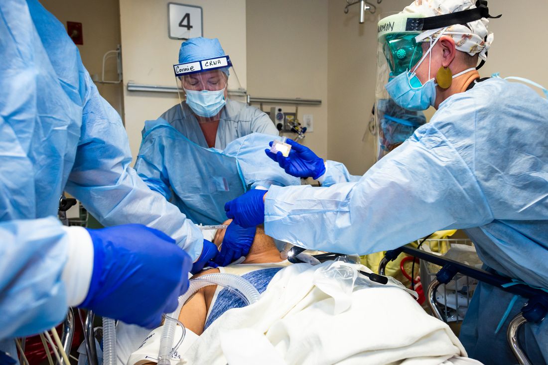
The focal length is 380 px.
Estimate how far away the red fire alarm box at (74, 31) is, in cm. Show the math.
Edge pixels: (74, 21), (76, 44)
Real size ≈ 17.1 cm
Size in pixels = sqrt((76 - 74)^2 + (44 - 21)^2) = 23 px
Depth = focal length * real size / size in pixels = 380 * 17.1 / 23 = 282.5 cm
